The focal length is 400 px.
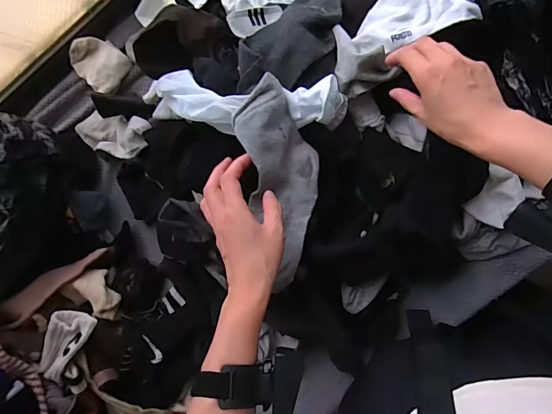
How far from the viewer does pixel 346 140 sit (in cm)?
52.7

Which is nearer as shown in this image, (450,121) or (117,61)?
(450,121)

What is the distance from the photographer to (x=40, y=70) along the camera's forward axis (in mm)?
684

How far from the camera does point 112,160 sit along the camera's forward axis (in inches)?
27.12

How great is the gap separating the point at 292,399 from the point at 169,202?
0.276 metres

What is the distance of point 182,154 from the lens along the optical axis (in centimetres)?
53.6

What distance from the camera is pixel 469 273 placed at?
57.4cm

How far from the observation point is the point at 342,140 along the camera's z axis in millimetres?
525

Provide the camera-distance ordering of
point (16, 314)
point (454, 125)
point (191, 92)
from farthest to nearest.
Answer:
point (16, 314) > point (191, 92) > point (454, 125)

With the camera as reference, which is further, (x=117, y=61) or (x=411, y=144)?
(x=117, y=61)

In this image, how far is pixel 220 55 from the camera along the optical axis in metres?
0.510

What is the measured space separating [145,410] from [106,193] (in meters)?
0.347

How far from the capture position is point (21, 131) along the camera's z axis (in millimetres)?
600

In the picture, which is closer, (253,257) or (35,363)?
(253,257)

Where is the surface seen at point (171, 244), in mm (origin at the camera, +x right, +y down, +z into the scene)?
(-150, 54, 580)

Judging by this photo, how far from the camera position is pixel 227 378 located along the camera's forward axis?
352 mm

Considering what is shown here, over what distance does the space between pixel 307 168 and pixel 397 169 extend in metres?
0.118

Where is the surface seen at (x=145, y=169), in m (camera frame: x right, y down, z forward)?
(-0.189, -0.055, 0.589)

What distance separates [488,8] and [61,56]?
0.649 metres

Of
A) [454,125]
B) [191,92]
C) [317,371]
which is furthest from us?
[317,371]

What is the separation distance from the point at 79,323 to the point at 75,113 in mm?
353

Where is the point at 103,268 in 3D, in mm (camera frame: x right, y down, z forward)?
(-268, 96, 634)

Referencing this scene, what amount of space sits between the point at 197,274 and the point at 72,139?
333 millimetres
